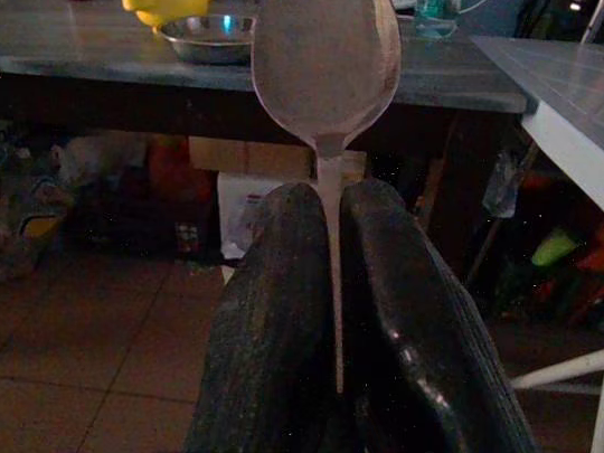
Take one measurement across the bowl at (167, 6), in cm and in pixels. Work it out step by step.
True size ≈ 10.8 cm
Edges: (123, 6), (207, 6)
Size in the image = 207 - 123 = 84 px
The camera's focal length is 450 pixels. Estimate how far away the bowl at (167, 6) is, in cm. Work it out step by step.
Distance from the camera = focal length × true size / size in the image = 450 × 10.8 / 84 = 57.9 cm
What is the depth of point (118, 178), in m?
1.20
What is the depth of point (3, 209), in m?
1.07
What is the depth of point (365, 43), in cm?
11.9
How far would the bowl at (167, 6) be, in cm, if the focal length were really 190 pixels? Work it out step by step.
Distance from the camera = focal length × true size / size in the image = 190 × 10.8 / 84 = 24.4 cm
